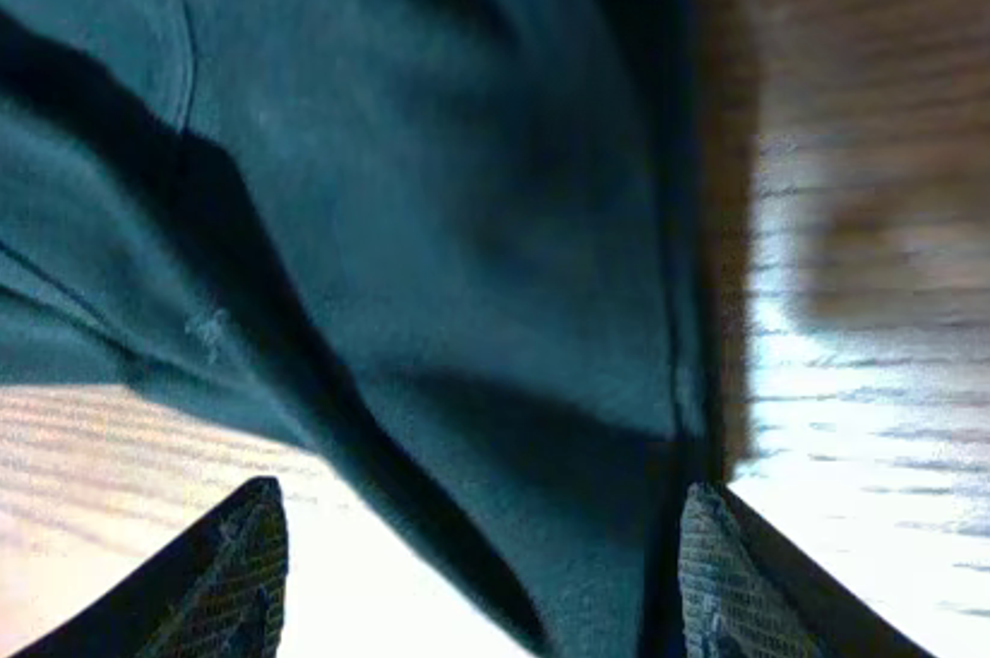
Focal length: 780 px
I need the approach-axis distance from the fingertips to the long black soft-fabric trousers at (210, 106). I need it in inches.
2.6
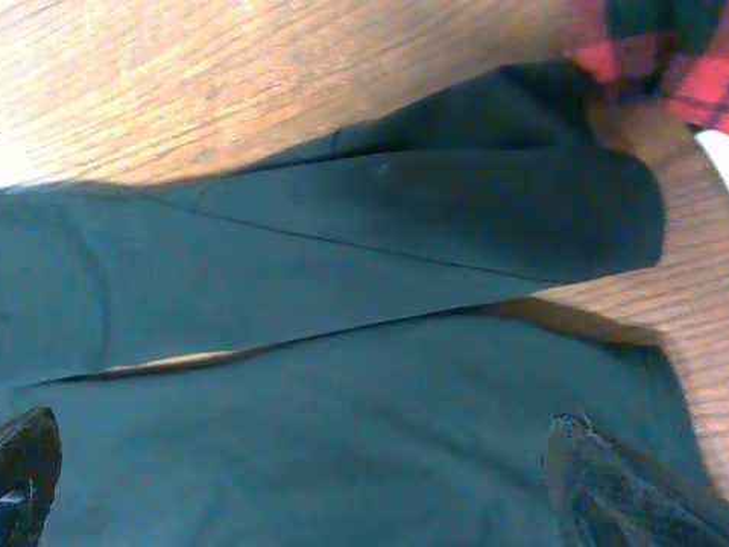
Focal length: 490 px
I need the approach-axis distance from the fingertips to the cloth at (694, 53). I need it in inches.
3.5
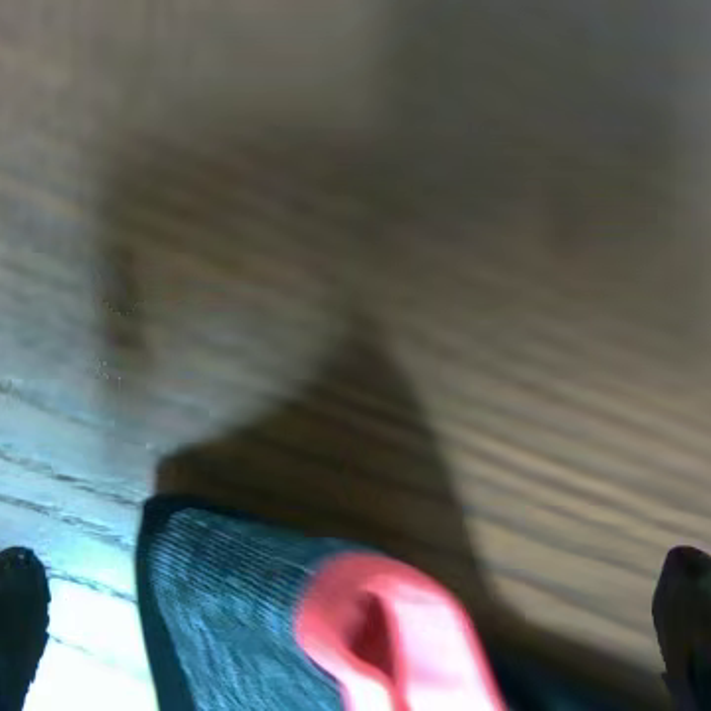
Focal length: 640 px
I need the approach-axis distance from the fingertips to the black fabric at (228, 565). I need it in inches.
0.7
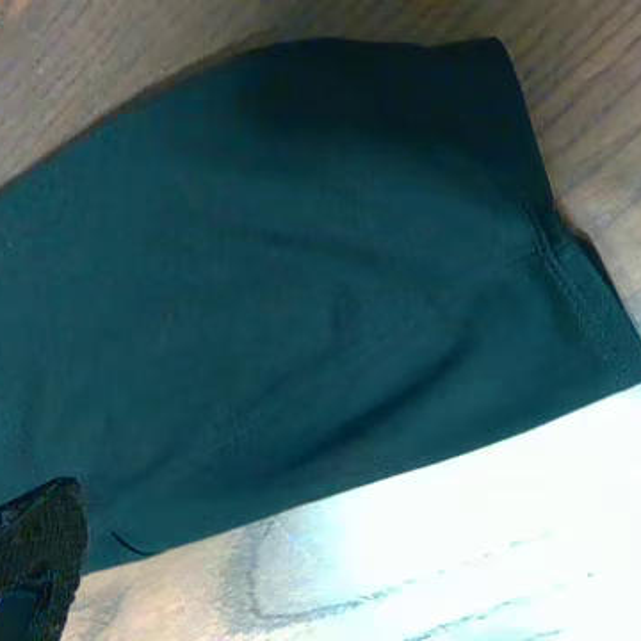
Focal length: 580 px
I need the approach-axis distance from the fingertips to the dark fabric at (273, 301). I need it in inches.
3.9
